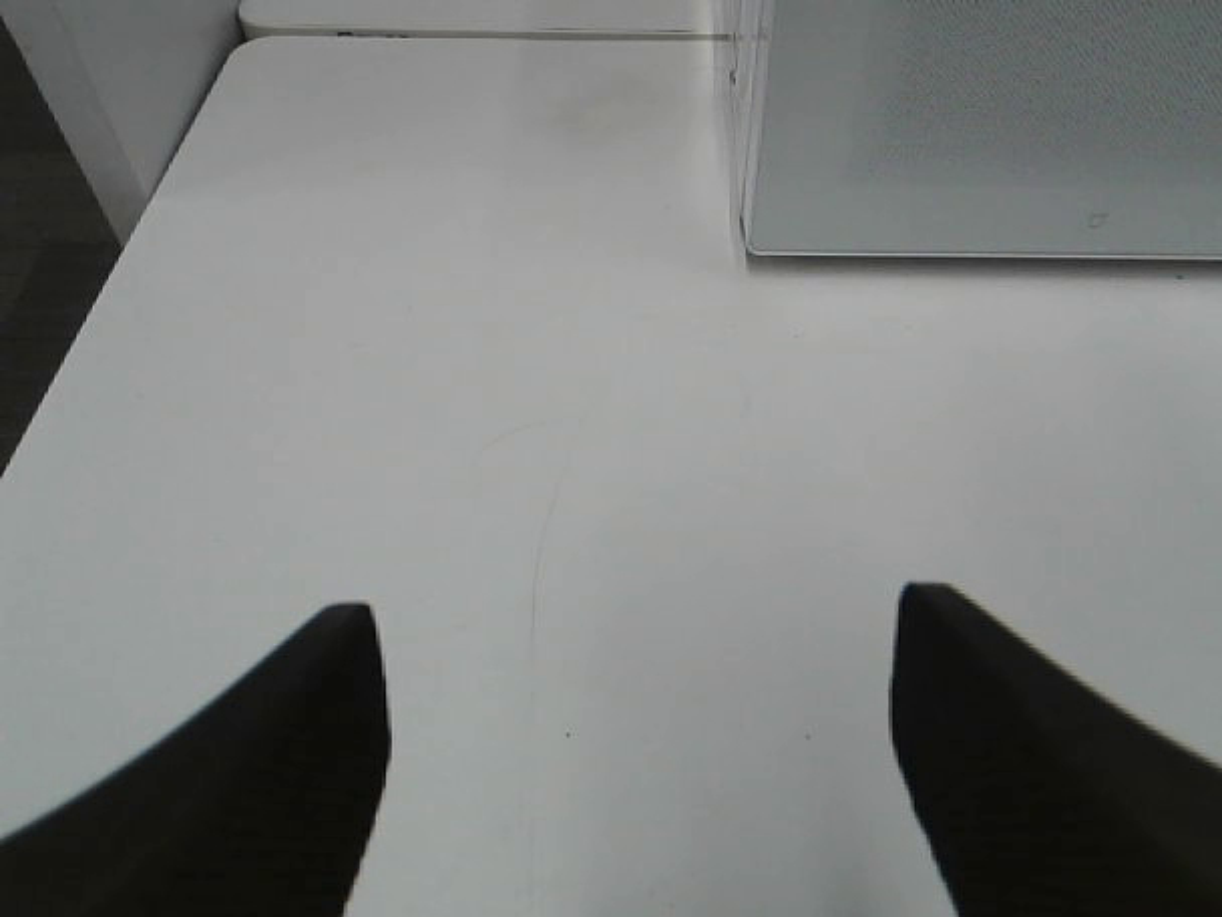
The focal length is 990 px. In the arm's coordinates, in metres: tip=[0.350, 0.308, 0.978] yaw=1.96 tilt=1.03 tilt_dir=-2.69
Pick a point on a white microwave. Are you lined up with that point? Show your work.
White microwave: pixel (1003, 119)
Spot straight below the gripper: below the image
Offset right in the image ≈ 0.153 m
Offset up in the image ≈ 0.345 m
Image right, in the arm's axes = (cos(yaw), sin(yaw)) = (cos(1.96), sin(1.96)) = (-0.379, 0.925)
Image up, in the arm's axes = (-sin(yaw), cos(yaw)) = (-0.925, -0.379)
Move = offset right · image right + offset up · image up = 0.153 · (-0.379, 0.925) + 0.345 · (-0.925, -0.379) = (-0.377, 0.011) m
Target = tip + move = (0.350, 0.308) + (-0.377, 0.011) = (-0.027, 0.319) m
Distance to move = √((-0.377)² + 0.011²) = 0.377 m
Lined up (within 0.02 m)? 0.377 ≥ 0.02, so no
